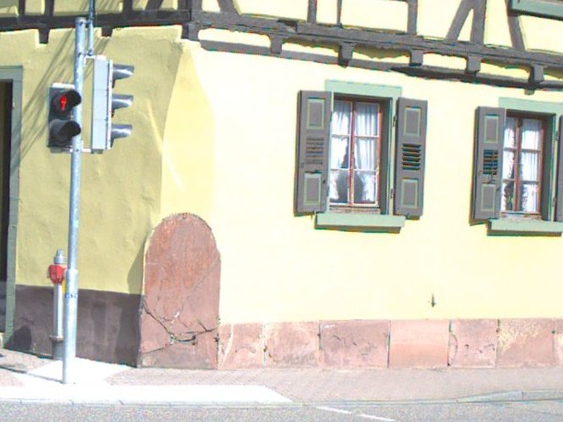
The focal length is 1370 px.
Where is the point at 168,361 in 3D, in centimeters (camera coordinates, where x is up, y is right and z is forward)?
(-172, -135, 1634)

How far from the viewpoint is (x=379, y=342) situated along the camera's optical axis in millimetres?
16912

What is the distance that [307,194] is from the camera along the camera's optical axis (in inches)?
647

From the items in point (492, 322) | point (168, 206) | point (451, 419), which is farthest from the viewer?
point (492, 322)

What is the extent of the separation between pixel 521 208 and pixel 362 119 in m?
3.42

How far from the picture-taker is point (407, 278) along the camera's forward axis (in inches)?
685

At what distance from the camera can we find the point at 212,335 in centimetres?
1564

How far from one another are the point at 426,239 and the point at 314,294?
188 centimetres

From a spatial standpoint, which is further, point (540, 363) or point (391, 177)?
point (540, 363)

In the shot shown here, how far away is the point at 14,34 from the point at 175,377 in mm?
4702

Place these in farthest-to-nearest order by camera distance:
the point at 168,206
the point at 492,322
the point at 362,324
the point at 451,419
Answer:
the point at 492,322 > the point at 362,324 > the point at 168,206 > the point at 451,419

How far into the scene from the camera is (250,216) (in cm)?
1590

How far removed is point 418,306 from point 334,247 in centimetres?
163

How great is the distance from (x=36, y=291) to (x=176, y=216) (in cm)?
327

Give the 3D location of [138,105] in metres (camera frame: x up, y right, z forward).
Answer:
(1.07, -1.52, 14.58)

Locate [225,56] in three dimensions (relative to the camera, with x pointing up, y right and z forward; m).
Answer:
(1.72, -0.66, 16.01)

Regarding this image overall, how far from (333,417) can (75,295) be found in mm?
4313

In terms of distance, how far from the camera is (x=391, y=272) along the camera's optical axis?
56.4ft

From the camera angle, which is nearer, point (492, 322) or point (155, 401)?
point (155, 401)

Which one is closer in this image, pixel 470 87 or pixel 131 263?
pixel 131 263

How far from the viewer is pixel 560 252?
62.2ft

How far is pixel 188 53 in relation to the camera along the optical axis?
1545 centimetres

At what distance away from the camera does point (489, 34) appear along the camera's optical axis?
1767 centimetres
